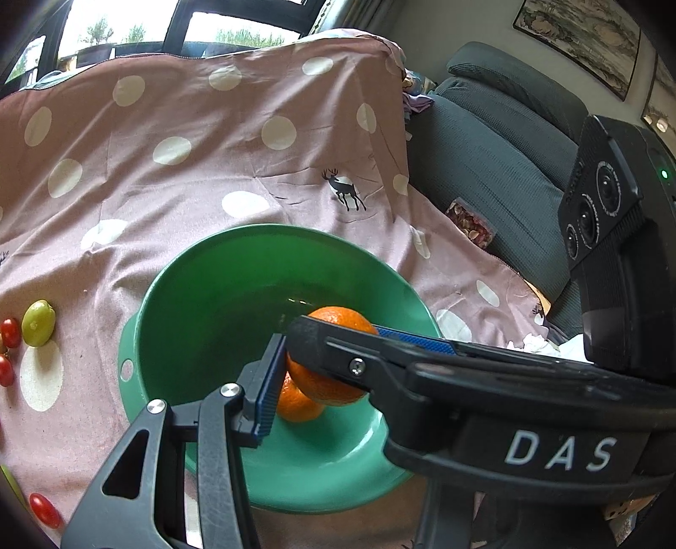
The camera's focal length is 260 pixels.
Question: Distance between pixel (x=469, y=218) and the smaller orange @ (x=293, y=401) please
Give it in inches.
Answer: 20.9 inches

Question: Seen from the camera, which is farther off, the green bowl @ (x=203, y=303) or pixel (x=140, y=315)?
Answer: the green bowl @ (x=203, y=303)

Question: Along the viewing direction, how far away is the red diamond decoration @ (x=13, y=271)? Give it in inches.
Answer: I can't spot any red diamond decoration.

